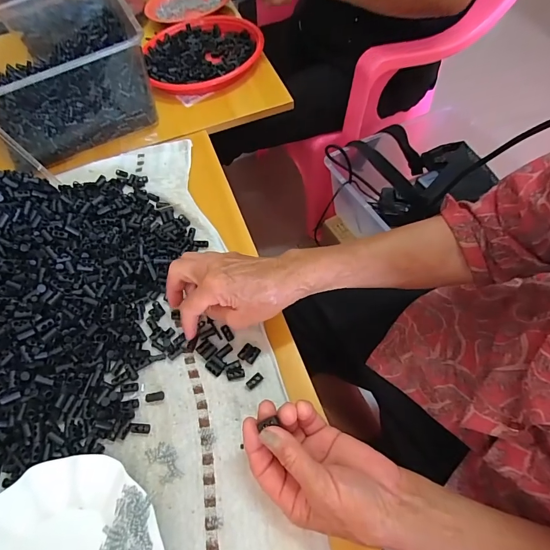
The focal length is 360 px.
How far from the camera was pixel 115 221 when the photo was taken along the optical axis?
473mm

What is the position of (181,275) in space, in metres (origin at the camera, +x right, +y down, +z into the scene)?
(-0.099, 0.001, 0.369)

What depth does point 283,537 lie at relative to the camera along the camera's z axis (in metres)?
0.312

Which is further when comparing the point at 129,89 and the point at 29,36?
the point at 29,36

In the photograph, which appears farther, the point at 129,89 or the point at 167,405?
the point at 129,89

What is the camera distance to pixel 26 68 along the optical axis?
2.100 ft

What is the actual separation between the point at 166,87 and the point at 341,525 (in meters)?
0.664

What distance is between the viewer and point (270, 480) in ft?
0.987

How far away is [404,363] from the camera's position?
0.469m

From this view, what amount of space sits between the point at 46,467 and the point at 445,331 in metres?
0.468

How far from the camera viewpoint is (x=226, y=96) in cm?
62.7

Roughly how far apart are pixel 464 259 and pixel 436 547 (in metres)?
0.248

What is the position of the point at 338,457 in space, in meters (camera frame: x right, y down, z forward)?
(0.051, 0.152, 0.309)

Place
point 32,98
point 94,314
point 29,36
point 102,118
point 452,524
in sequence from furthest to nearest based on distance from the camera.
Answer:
point 29,36 > point 32,98 > point 102,118 > point 94,314 > point 452,524

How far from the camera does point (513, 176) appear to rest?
0.344 metres

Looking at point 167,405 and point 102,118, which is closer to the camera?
point 167,405

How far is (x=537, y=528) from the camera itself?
30.1 centimetres

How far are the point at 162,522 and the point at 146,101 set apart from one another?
0.563m

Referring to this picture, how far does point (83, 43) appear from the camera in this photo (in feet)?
2.112

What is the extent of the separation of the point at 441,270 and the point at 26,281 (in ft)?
1.473

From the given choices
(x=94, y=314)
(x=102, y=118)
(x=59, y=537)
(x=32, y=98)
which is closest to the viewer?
(x=59, y=537)

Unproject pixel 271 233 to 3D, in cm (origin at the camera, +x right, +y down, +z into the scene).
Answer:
(-1.9, -13.5, 119.3)

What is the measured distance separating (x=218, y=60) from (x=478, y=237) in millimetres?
562
